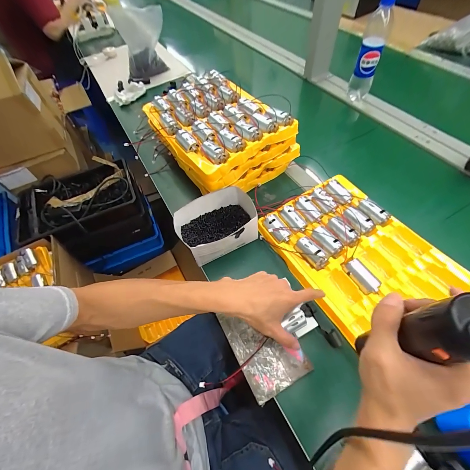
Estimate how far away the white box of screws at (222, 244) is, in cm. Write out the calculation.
Edge pixels: (182, 241), (254, 205)
Real size ≈ 16.5 cm
Size in pixels = sqrt((254 - 182)^2 + (241 - 205)^2) = 80 px
Focal length ≈ 230 px
Distance = focal length * real size / size in pixels = 230 * 16.5 / 80 = 47.4 cm
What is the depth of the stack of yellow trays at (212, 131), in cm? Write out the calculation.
Edge pixels: (189, 74), (266, 182)
Real size ≈ 32.7 cm
Size in pixels = sqrt((266 - 189)^2 + (182 - 74)^2) = 133 px
Distance = focal length * real size / size in pixels = 230 * 32.7 / 133 = 56.5 cm
